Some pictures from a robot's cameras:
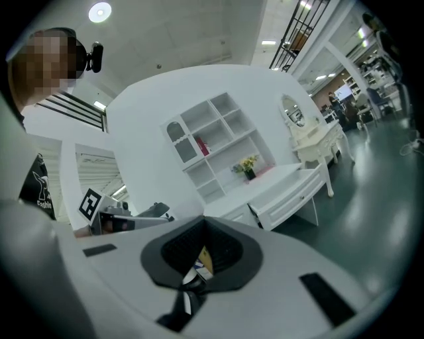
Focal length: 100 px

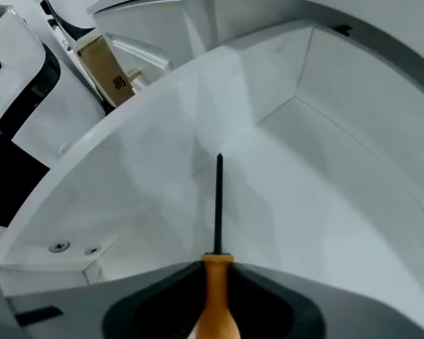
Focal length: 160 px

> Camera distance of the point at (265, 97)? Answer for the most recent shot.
14.3 cm
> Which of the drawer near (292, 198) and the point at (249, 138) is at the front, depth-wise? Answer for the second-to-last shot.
the drawer near (292, 198)
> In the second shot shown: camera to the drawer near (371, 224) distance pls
10.2 cm
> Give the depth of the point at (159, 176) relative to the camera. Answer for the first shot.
139.1 cm
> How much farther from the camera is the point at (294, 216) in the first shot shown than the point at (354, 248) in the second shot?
93.3 cm
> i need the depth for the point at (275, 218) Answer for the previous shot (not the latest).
49.2 cm
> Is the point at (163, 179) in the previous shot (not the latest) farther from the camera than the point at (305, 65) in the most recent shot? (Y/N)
Y
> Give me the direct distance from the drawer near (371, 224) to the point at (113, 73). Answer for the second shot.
66.6 cm
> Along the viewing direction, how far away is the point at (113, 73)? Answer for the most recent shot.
44.6 cm
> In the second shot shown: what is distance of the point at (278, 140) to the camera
15.3 cm
